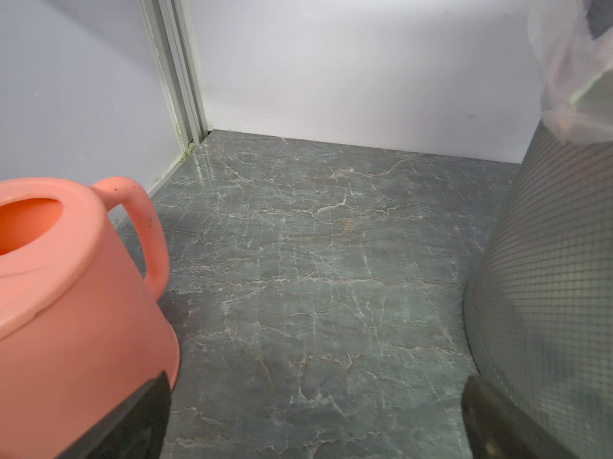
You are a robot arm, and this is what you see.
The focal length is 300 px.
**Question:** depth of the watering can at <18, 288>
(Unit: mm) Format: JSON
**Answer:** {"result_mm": 105}

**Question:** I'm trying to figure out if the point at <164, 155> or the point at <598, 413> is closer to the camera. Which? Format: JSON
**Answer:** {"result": "point at <598, 413>"}

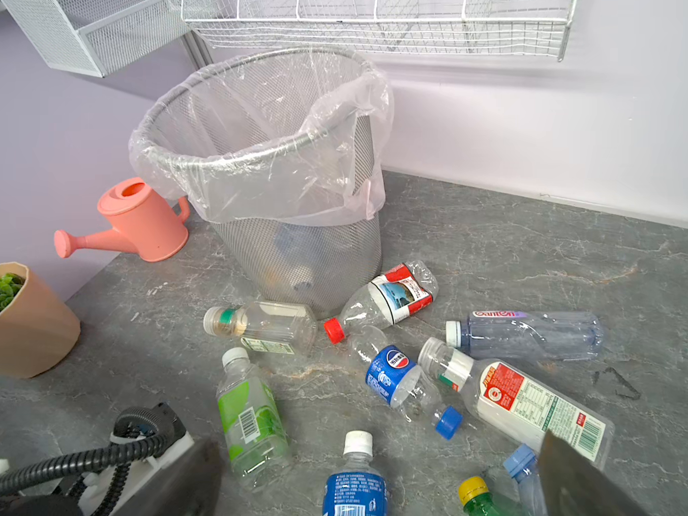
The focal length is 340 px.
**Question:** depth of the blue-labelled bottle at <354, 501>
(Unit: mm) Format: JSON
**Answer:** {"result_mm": 318}

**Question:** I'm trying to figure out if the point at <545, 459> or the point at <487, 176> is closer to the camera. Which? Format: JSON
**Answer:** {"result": "point at <545, 459>"}

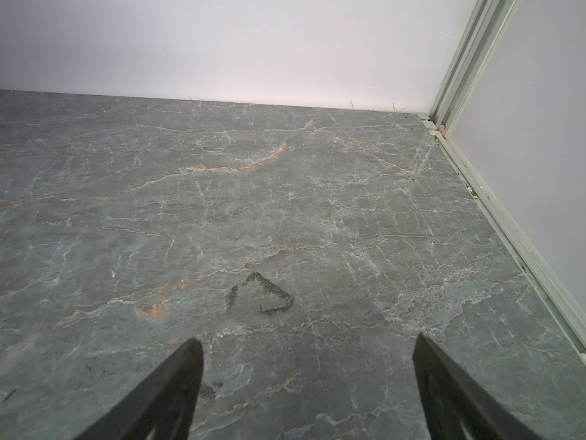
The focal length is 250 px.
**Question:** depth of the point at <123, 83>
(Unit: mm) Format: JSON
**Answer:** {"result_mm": 390}

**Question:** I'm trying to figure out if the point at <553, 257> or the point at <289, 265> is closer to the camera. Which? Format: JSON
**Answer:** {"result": "point at <289, 265>"}

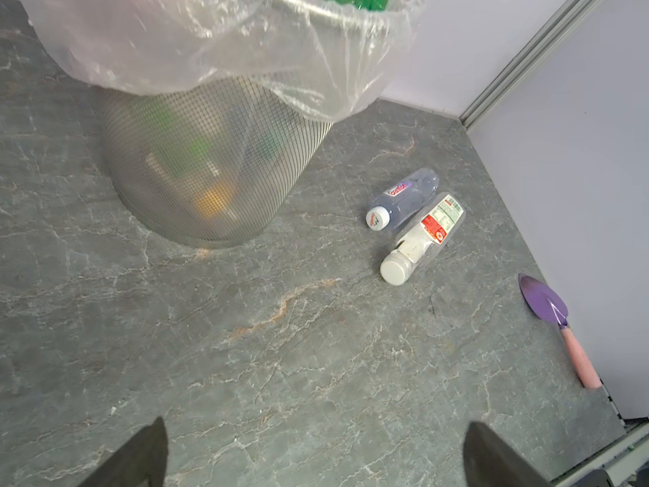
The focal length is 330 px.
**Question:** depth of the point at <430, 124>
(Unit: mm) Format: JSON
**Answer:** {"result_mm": 813}

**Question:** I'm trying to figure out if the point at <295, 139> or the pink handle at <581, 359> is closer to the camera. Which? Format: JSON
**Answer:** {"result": "point at <295, 139>"}

